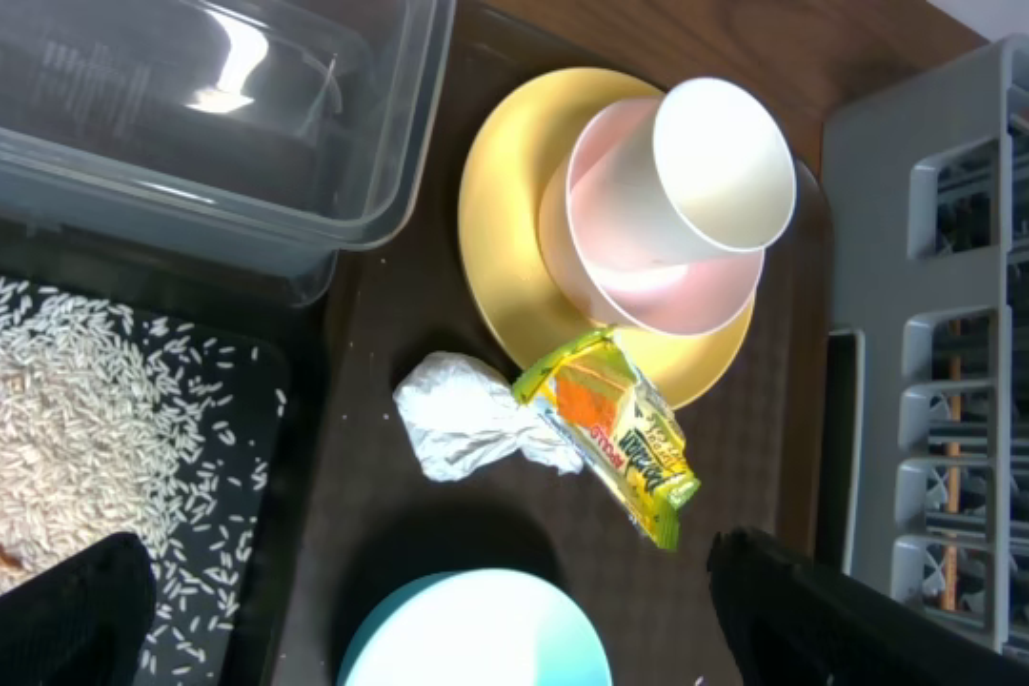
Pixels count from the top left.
Query: If you crop this photo a little at a time from the bottom edge, which of the snack wrapper or the white cup gets cut off first?
Result: the snack wrapper
Query: A caption banner slides in from one edge of the photo. From which edge, top or bottom, must it come to cover the white cup before the snack wrapper?
Result: top
Query: If the photo were rotated 180 degrees, which side would the white cup end up on, right or left?
Result: left
